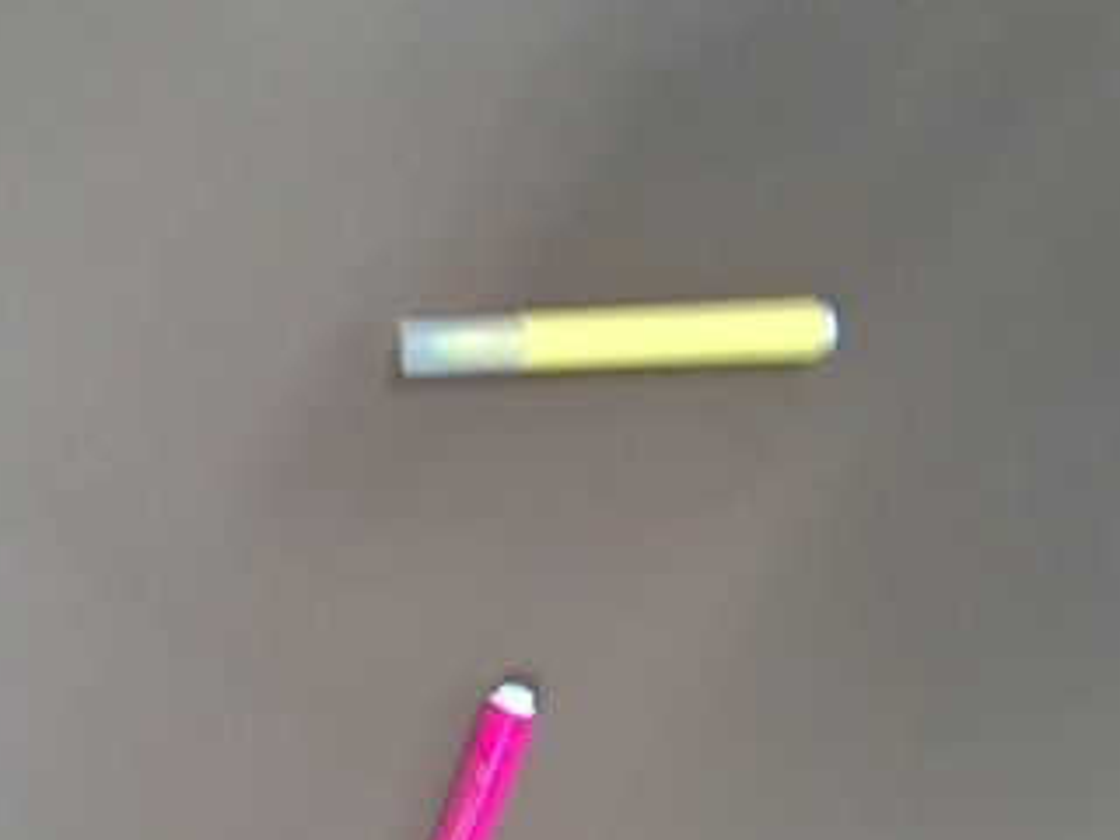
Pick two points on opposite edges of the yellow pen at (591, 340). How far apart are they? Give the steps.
Real size ~ 13.2 cm
Endpoints: (399, 351), (836, 328)
Size in pixels = sqrt((836 - 399)**2 + (351 - 328)**2) = 438 px
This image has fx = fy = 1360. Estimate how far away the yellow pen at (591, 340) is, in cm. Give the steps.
Depth = focal length * real size / size in pixels = 1360 * 13.2 / 438 = 41.0 cm
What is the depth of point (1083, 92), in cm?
41.0
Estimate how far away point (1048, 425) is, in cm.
43.3
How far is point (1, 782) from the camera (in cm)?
40.6
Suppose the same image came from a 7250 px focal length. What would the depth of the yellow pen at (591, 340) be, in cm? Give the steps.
Depth = focal length * real size / size in pixels = 7250 * 13.2 / 438 = 218.5 cm
